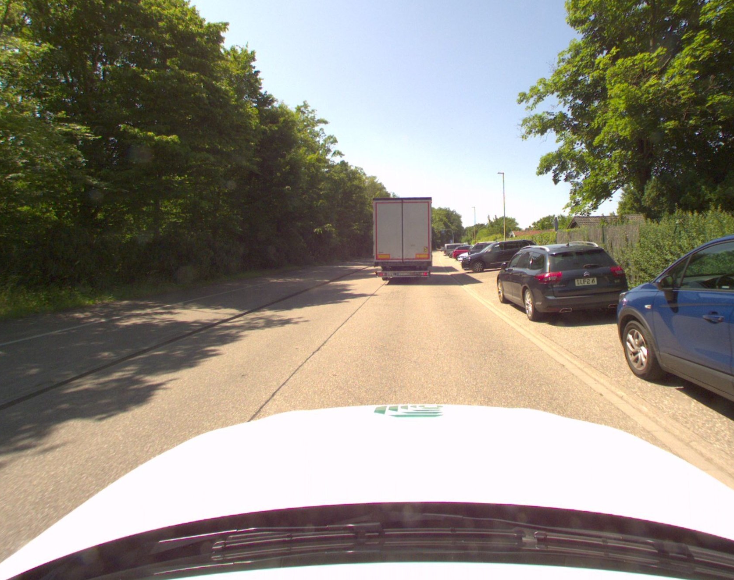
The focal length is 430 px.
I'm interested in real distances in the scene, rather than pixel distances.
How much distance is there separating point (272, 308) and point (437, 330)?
6.50 m

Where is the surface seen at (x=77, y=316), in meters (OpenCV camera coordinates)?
(-6.92, 0.57, 11.04)

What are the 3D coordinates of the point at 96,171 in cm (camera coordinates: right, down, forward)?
(-973, -429, 1595)

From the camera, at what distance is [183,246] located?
19.0m

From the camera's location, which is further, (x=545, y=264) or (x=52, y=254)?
(x=52, y=254)

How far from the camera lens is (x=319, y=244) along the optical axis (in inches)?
1682

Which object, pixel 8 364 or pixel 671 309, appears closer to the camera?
pixel 671 309

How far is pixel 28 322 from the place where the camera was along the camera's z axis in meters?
10.3

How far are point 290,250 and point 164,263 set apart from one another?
15.5 m

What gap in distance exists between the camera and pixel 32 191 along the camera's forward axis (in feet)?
40.6

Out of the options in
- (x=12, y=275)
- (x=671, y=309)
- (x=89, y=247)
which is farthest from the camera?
(x=89, y=247)

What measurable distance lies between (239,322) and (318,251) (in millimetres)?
33246

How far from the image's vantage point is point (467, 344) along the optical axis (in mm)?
6701

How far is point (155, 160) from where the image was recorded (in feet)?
56.6

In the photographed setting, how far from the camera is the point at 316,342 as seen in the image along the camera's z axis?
7.37 metres

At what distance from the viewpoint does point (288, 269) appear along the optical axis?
99.7 feet

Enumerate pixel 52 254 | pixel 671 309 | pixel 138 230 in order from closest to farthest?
pixel 671 309
pixel 52 254
pixel 138 230

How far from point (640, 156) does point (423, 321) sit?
520 inches

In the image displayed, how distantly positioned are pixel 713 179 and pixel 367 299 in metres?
11.3

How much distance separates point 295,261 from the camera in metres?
34.0

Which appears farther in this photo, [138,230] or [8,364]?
[138,230]

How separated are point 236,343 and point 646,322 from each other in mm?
6197

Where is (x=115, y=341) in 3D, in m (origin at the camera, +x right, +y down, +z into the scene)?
(-4.60, 0.89, 8.43)
